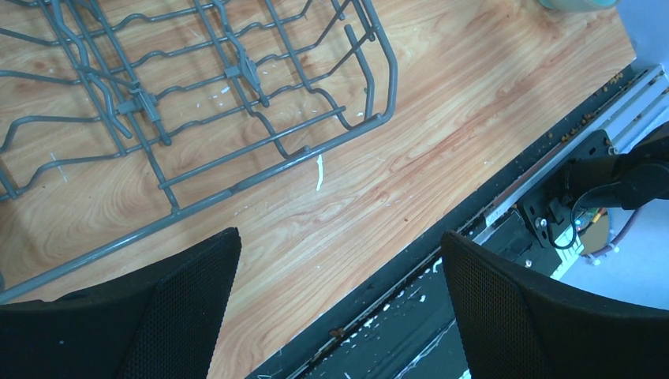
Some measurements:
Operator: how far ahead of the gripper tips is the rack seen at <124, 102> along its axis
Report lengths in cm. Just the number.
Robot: 12.4
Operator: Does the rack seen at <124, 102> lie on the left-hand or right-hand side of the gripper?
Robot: left
